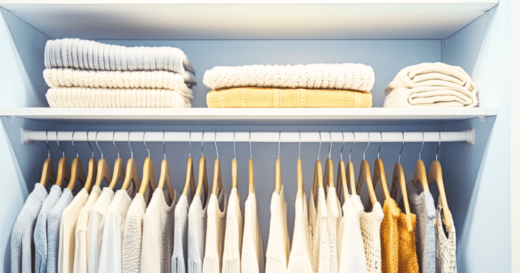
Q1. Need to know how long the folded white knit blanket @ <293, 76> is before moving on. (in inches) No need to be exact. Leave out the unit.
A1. 14

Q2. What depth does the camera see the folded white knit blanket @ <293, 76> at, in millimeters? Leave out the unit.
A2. 789

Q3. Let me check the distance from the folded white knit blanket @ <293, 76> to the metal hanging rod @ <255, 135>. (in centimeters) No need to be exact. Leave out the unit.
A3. 16

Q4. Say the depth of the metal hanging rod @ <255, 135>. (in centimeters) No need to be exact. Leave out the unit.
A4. 85

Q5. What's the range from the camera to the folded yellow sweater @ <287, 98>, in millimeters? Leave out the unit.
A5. 789

